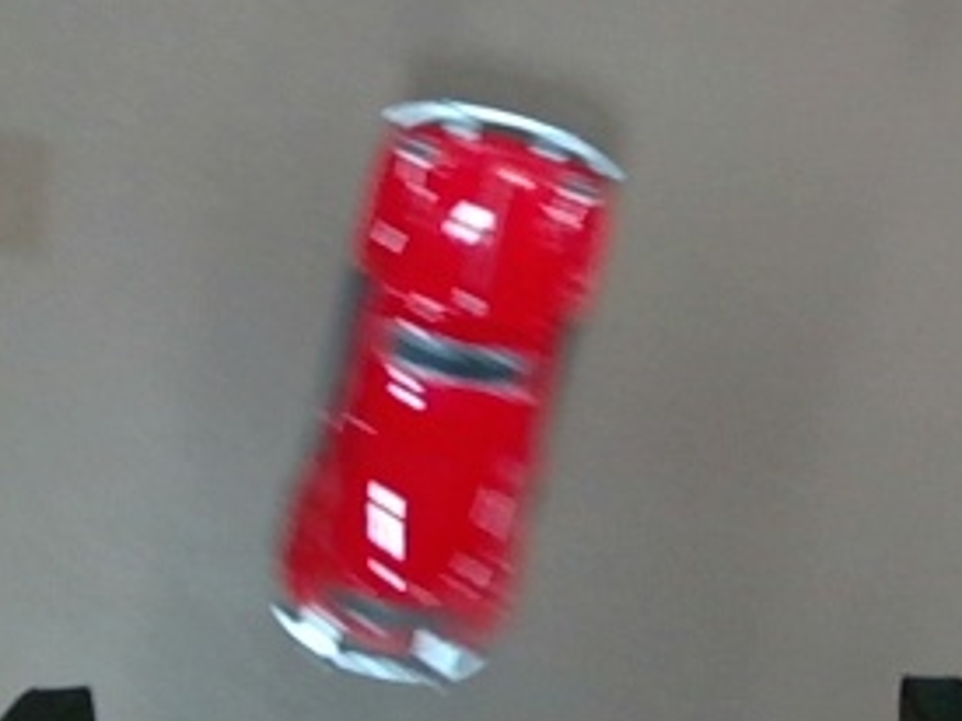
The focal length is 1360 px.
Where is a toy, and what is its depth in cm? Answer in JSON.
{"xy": [449, 390], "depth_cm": 25.3}
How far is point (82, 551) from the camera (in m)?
0.279
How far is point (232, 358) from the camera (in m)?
0.273
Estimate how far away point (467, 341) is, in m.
0.252
